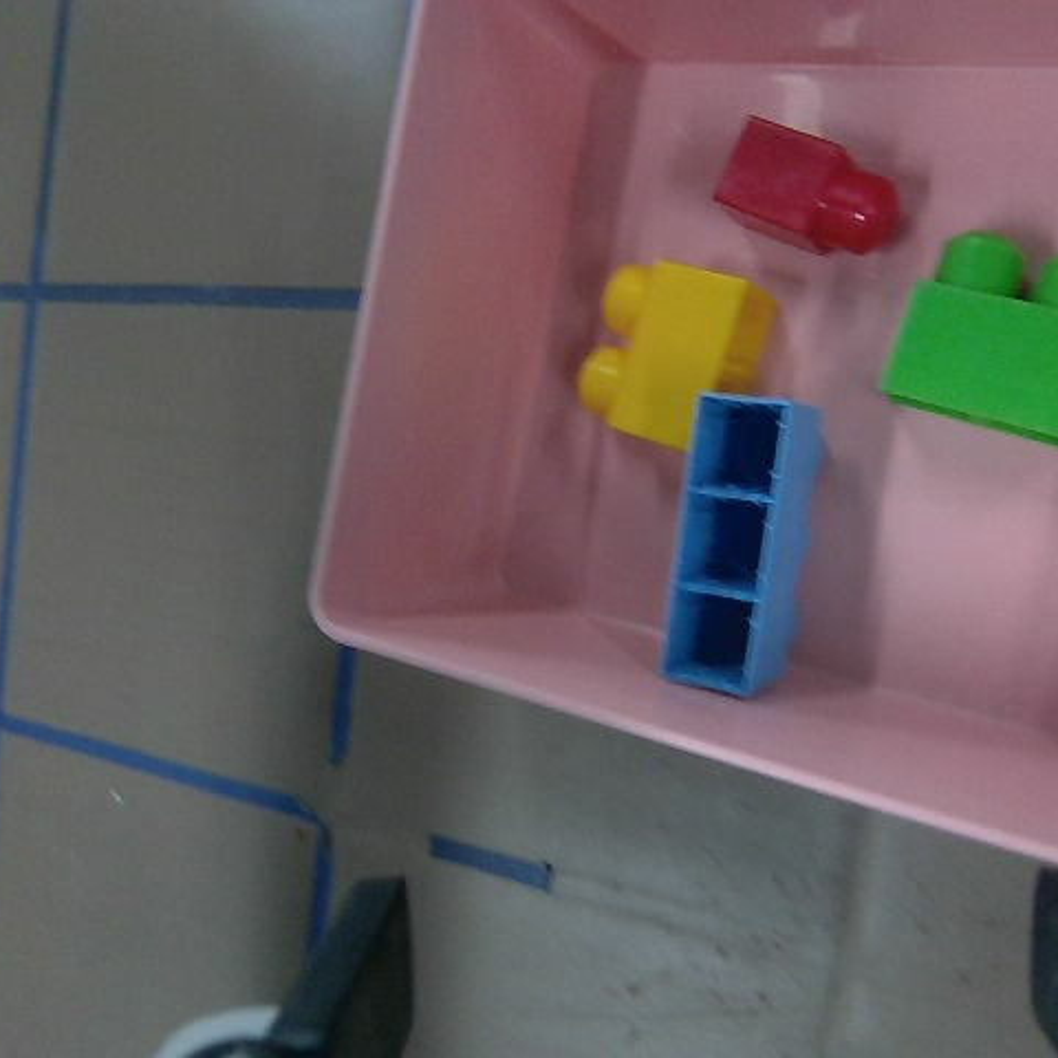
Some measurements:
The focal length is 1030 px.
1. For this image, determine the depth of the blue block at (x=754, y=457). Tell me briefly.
That's 357 millimeters.
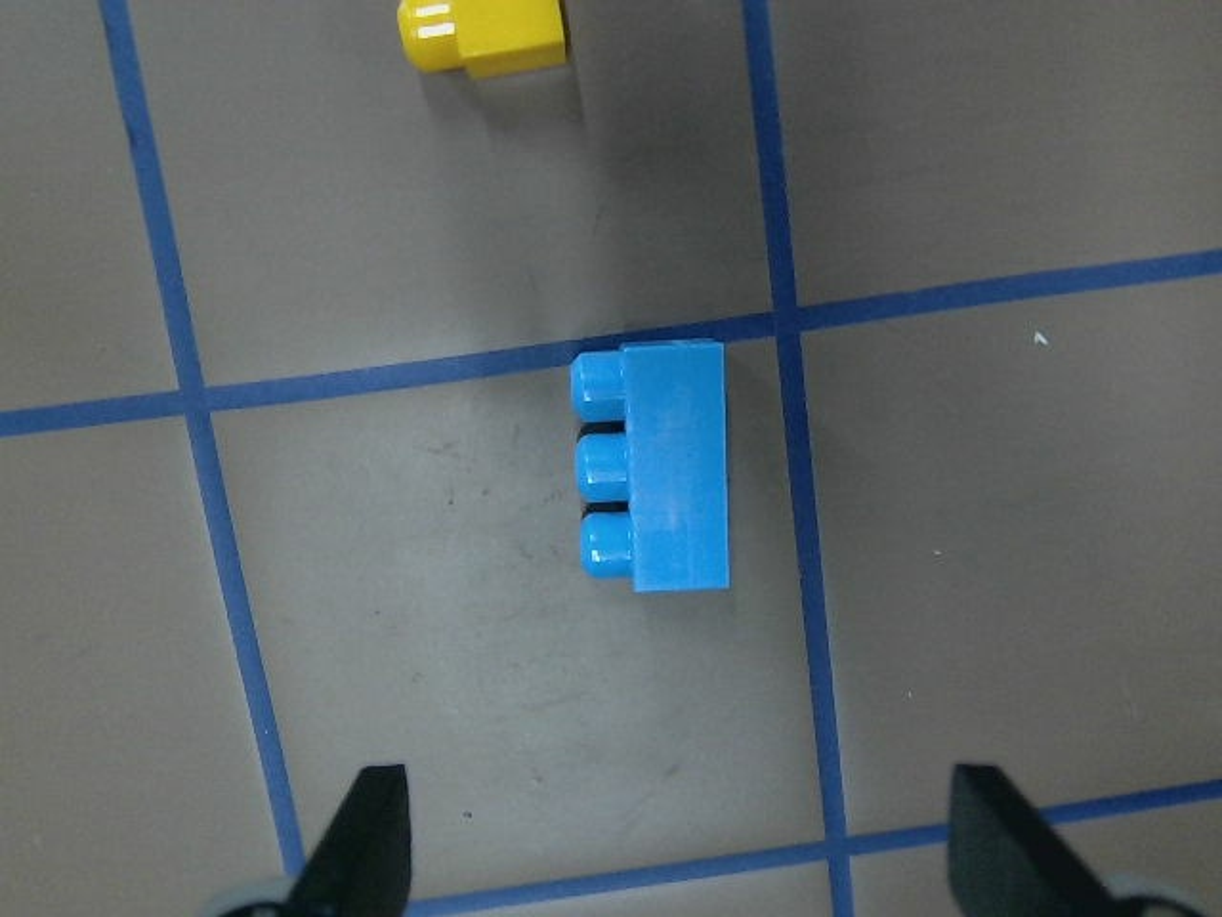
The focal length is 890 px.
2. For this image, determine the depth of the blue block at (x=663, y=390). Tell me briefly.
That's 330 millimeters.
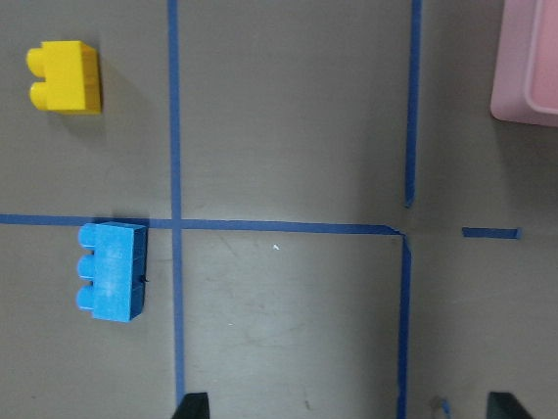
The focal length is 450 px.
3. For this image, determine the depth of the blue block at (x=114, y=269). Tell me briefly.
That's 447 millimeters.
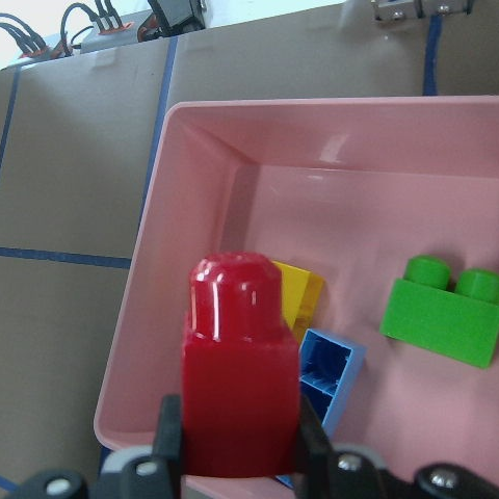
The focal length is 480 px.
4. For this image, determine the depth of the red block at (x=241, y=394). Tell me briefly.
That's 137 millimeters.
